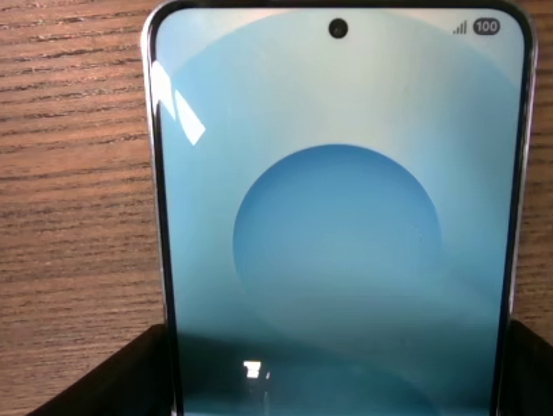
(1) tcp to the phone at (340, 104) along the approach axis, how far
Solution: 0.011 m
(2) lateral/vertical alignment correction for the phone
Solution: right by 0.002 m, up by 0.051 m
